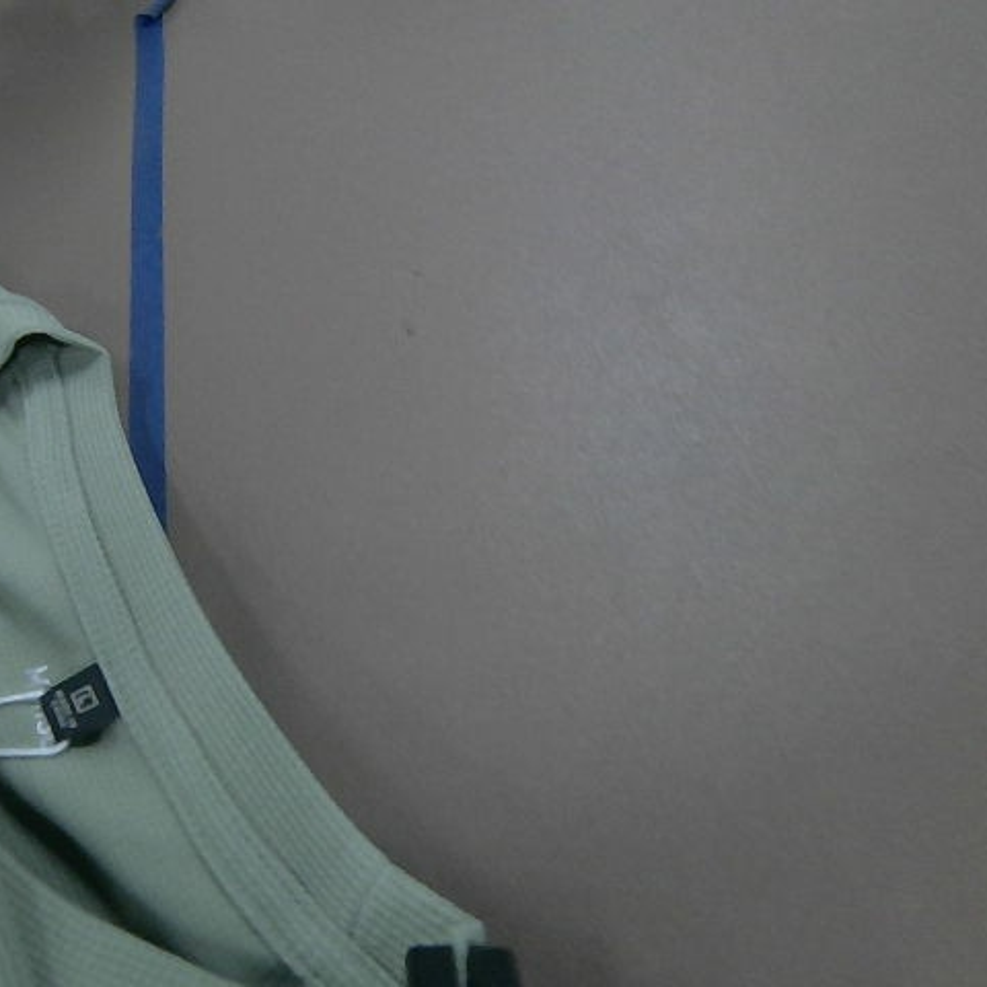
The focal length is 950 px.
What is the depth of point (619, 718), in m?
0.201
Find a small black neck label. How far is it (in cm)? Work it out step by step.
Position in the image: (77, 704)
Endpoints: (66, 679), (95, 738)
Apparent size = √((95 - 66)² + (738 - 679)²) = 66 px
Physical size ≈ 1.5 cm
Distance = focal length × physical size / apparent size = 950 × 1.5 / 66 = 21.6 cm
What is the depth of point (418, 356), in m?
0.254
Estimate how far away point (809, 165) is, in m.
0.270
